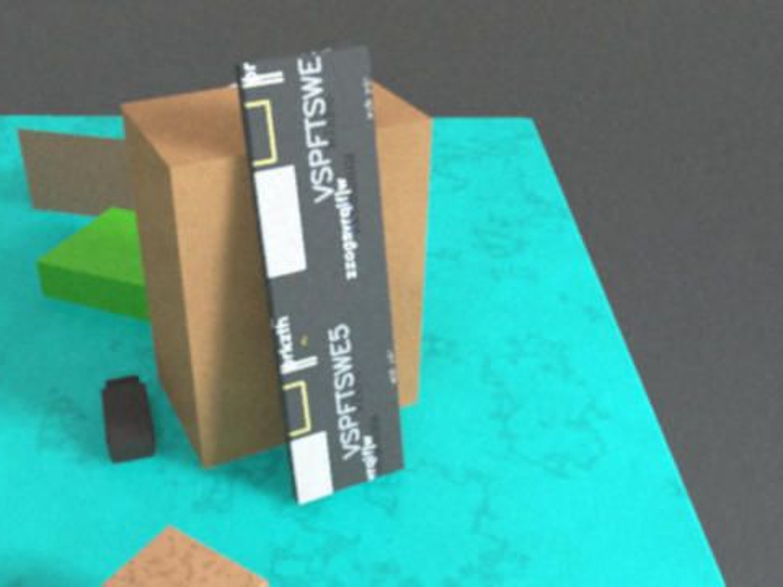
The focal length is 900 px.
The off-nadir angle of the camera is 58 deg.
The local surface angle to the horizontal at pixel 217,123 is 0 deg.
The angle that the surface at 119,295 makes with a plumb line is 0 deg.
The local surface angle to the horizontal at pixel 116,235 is 0 deg.
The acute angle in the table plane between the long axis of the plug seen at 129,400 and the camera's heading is 20 deg.
